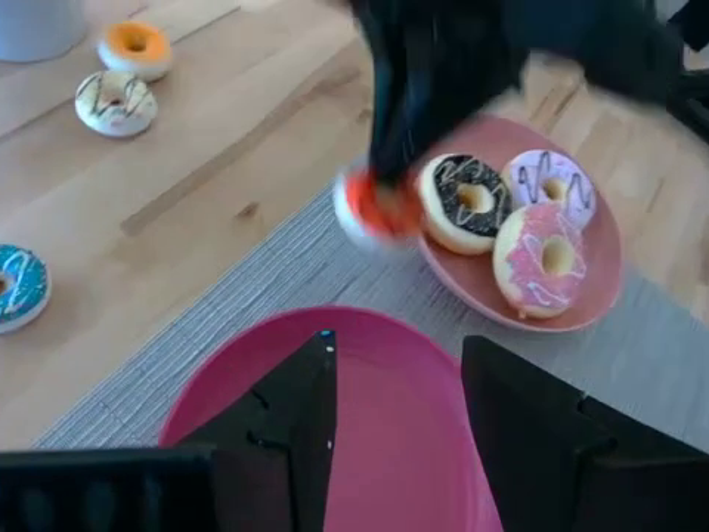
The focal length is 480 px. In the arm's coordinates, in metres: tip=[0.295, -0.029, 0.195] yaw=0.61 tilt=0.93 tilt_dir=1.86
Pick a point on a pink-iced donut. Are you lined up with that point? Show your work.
Pink-iced donut: at (538, 246)
Going straight down, the gripper lands at: (244, 465)
Gap right in the image ≈ 0.173 m
Gap up in the image ≈ 0.143 m
Image right, in the arm's axes = (cos(yaw), sin(yaw)) = (cos(0.61), sin(0.61)) = (0.820, 0.573)
Image up, in the arm's axes = (-sin(yaw), cos(yaw)) = (-0.573, 0.820)
Move = gap right × image right + gap up × image up = 0.173 × (0.820, 0.573) + 0.143 × (-0.573, 0.820) = (0.060, 0.216) m
New position = tip + move = (0.295, -0.029) + (0.060, 0.216) = (0.355, 0.187) m
Length of the move = √(0.060² + 0.216²) = 0.224 m
Lined up (within 0.02 m)? 0.224 ≥ 0.02, so no
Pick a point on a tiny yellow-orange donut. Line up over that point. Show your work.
Tiny yellow-orange donut: at (133, 49)
Going straight down, the gripper lands at: (244, 465)
Gap right in the image ≈ -0.121 m
Gap up in the image ≈ 0.285 m
Image right, in the arm's axes = (cos(yaw), sin(yaw)) = (cos(0.61), sin(0.61)) = (0.820, 0.573)
Image up, in the arm's axes = (-sin(yaw), cos(yaw)) = (-0.573, 0.820)
Move = gap right × image right + gap up × image up = -0.121 × (0.820, 0.573) + 0.285 × (-0.573, 0.820) = (-0.263, 0.164) m
New position = tip + move = (0.295, -0.029) + (-0.263, 0.164) = (0.032, 0.135) m
Length of the move = √((-0.263)² + 0.164²) = 0.310 m
Lined up before moving (within 0.02 m)? 0.310 ≥ 0.02, so no
